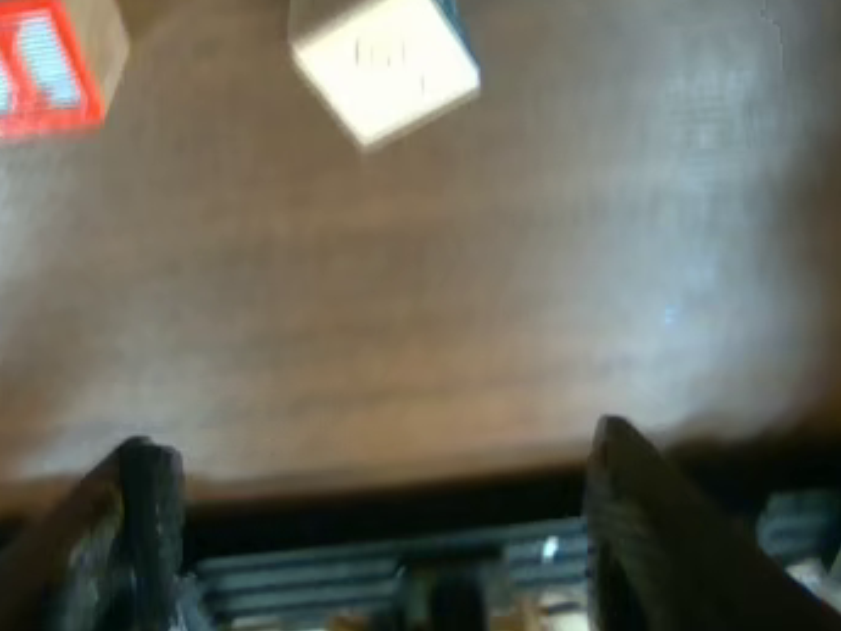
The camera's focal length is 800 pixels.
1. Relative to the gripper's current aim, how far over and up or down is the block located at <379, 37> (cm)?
The gripper is lined up with the block located at <379, 37> once it moves 0.5 cm right and 3.2 cm up.
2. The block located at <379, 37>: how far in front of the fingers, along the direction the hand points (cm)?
Depth-wise, along the approach, the block located at <379, 37> lies in front of the fingers by 8.4 cm.
